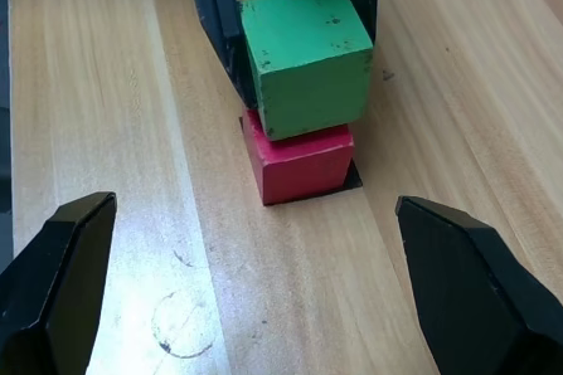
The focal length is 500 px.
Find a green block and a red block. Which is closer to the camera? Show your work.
Green block: at (310, 45), depth: about 17.9 cm
Red block: at (304, 165), depth: about 21.3 cm
Compare the depths: 17.9 < 21.3
Closer to the camera: green block
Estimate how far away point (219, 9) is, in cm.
18.9
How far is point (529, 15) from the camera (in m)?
0.270
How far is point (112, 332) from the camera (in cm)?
21.8
